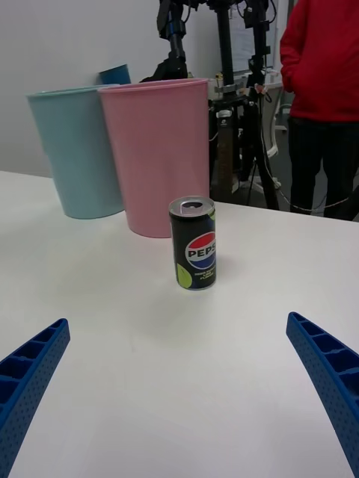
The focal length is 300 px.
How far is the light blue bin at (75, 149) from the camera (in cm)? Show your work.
True size: about 22.3 cm
Opposite edges: (66, 90), (85, 219)
Size in pixels = sqrt((85 - 66)^2 + (219 - 90)^2) = 130 px
Depth = focal length * true size / size in pixels = 300 * 22.3 / 130 = 51.5 cm
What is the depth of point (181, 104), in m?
0.378
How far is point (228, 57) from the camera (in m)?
0.815
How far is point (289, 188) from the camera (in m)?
2.710
